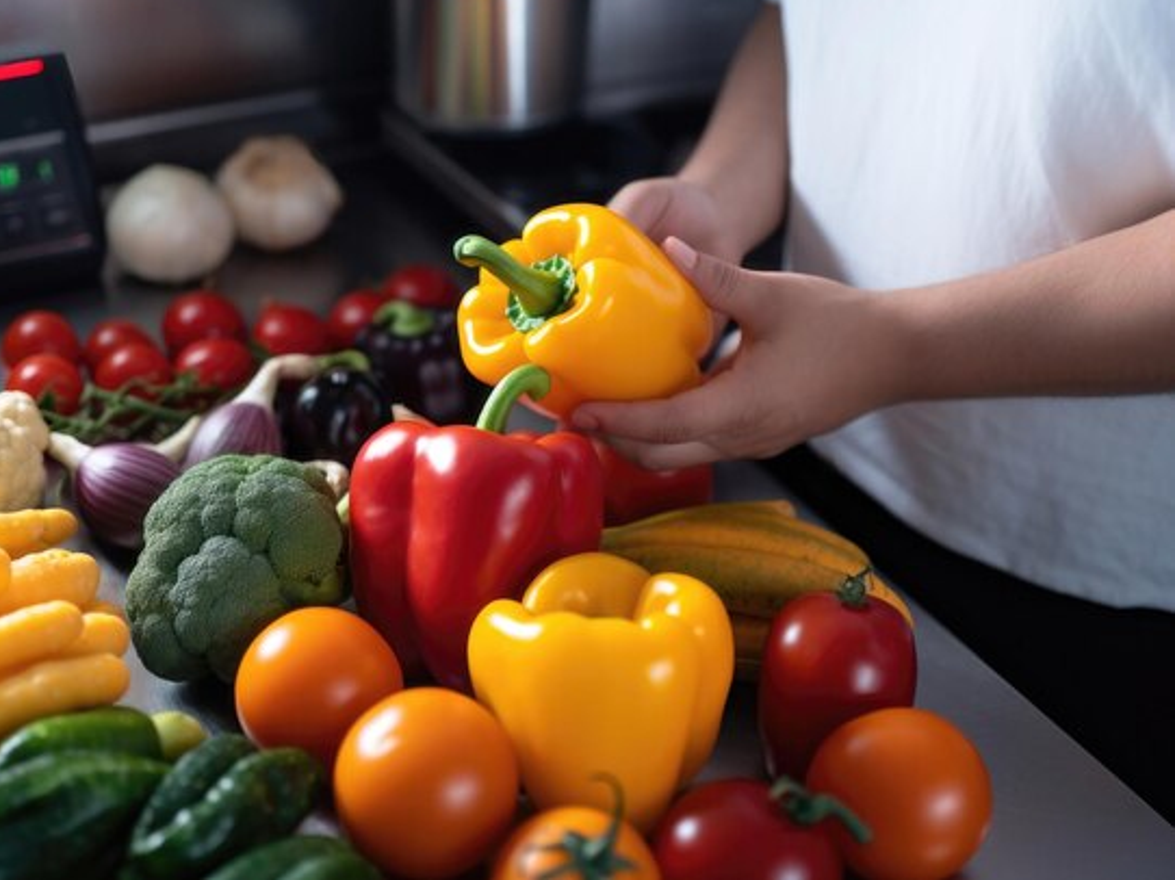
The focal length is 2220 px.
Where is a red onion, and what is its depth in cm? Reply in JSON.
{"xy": [120, 482], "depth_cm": 87.1}
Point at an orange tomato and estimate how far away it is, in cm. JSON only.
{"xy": [313, 679], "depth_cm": 74.9}
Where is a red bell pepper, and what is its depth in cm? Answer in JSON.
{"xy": [462, 521], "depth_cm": 78.5}
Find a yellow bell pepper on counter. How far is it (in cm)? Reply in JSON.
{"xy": [605, 681], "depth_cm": 72.3}
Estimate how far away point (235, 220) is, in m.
1.124
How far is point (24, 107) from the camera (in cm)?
102.9
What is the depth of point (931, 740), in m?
0.720
